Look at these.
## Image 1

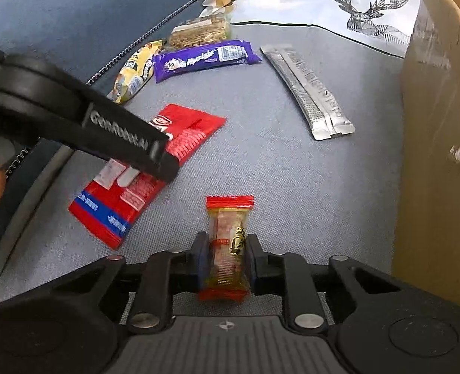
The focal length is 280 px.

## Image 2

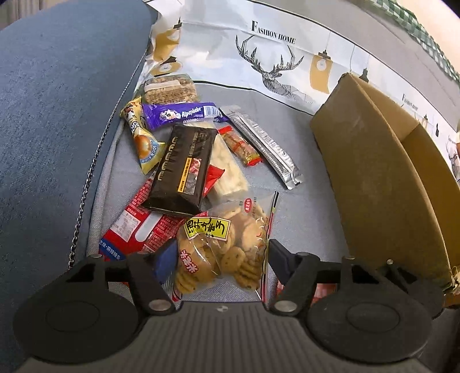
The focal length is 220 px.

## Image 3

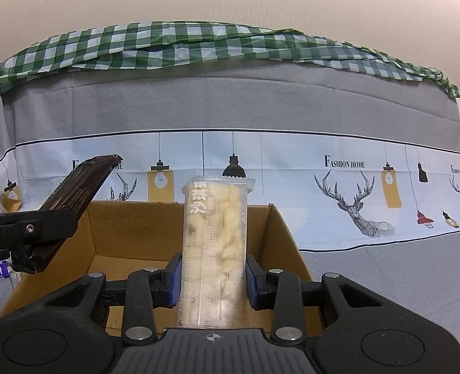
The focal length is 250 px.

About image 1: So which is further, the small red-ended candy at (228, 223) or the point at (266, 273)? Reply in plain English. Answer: the small red-ended candy at (228, 223)
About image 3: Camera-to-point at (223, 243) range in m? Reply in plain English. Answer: It's roughly 0.137 m from the lens.
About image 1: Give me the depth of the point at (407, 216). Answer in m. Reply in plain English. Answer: 0.157 m from the camera.
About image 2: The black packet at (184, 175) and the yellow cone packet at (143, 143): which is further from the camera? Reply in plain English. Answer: the yellow cone packet
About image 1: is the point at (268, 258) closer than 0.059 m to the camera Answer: No.
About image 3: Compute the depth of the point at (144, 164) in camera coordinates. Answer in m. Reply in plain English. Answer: Approximately 0.559 m.
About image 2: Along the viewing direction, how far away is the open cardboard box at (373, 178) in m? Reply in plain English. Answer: About 0.219 m from the camera.
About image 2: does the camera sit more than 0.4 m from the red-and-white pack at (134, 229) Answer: No.
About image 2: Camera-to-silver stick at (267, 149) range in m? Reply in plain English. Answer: I'd estimate 0.285 m.
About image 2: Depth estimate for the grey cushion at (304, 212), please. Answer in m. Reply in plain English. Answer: The grey cushion at (304, 212) sits about 0.257 m away.
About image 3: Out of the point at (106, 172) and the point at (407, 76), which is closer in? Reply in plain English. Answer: The point at (106, 172) is closer.
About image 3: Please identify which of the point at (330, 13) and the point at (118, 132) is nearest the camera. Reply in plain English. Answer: The point at (118, 132), I think.
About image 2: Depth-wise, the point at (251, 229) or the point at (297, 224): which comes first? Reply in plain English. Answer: The point at (251, 229) sits closer.
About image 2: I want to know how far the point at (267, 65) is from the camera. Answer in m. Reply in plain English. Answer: 0.453 m from the camera.
